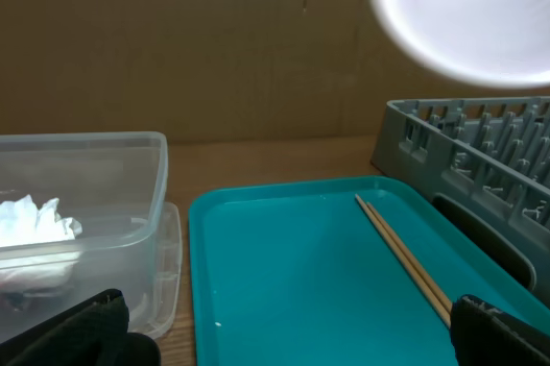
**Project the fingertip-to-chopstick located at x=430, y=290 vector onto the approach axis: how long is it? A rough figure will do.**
Approximately 18 cm.

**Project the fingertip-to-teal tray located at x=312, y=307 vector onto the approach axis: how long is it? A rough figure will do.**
Approximately 16 cm.

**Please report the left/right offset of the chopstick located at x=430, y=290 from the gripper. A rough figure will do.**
13 cm right.

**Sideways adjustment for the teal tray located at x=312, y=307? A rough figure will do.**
2 cm right.

